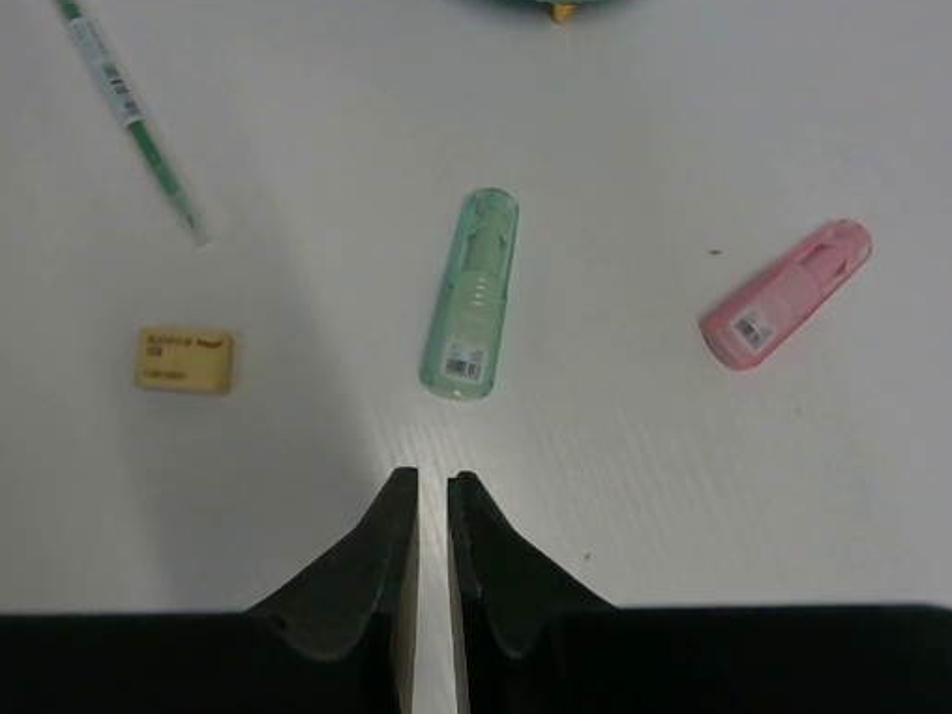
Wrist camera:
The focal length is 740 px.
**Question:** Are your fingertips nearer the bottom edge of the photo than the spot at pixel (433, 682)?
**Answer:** no

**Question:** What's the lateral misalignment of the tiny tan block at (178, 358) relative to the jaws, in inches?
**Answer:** left: 3.7 in

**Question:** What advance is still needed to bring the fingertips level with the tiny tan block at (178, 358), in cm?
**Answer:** 10.3 cm

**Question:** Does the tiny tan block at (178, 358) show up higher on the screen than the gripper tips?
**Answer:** yes

